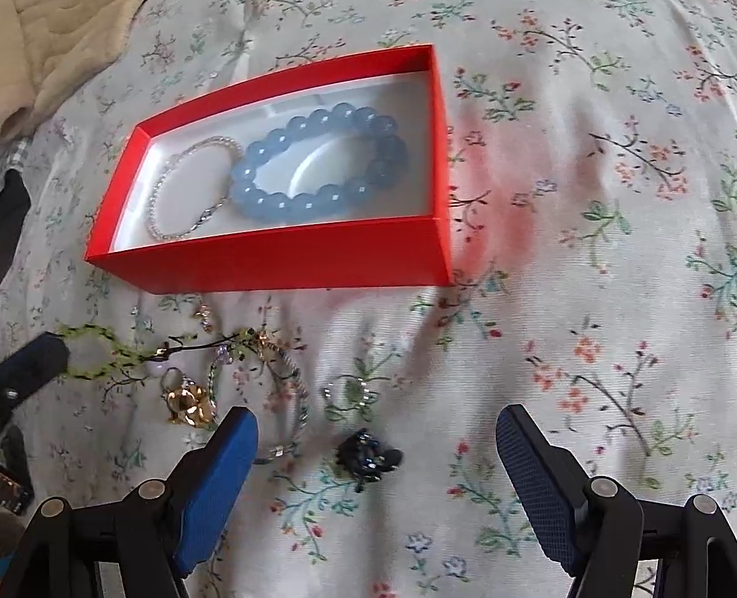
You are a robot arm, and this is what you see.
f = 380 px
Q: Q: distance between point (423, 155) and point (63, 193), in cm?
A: 44.0 cm.
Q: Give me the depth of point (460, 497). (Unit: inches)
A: 5.3 in.
